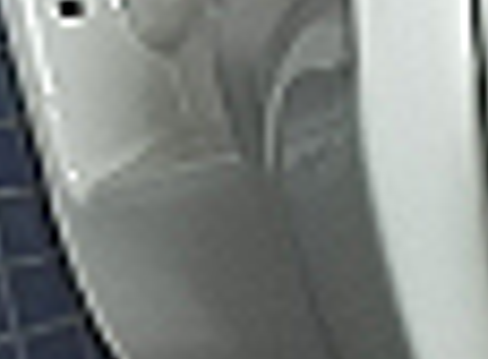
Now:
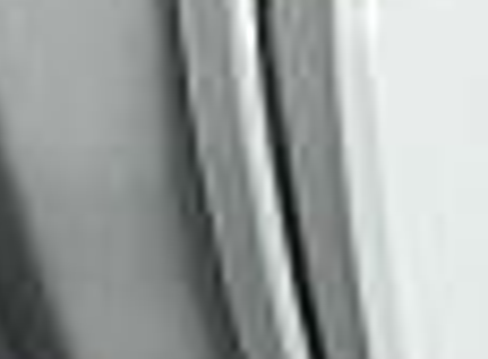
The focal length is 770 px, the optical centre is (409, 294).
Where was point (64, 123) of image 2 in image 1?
[431, 224]
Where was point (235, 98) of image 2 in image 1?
out of view
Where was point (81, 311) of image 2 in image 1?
[434, 327]
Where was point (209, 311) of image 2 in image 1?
out of view
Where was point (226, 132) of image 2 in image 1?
out of view
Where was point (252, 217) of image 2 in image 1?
out of view
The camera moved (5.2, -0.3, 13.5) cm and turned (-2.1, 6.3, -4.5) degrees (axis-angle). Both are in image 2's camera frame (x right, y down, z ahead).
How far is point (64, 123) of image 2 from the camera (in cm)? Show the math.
In image 1: (431, 224)
Lens distortion: small
Without the rotation = (431, 224) rotated by (2.1, -6.3, 4.5) degrees = (353, 194)
Shift in x = 353 - 64 = 289 px
Pixels from centre = 353 - 409 = -56 px
Depth = (focal length * move right - pixels from centre * move ahead) / shift = (770 * 5.2 - (-56) * 13.5) / 289 = (4004 - (-756)) / 289 = 4760 / 289 = 16.5 cm
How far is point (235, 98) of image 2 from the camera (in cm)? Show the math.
In image 1: out of view, so can't triangulate
Depth ≈ 14.4 cm
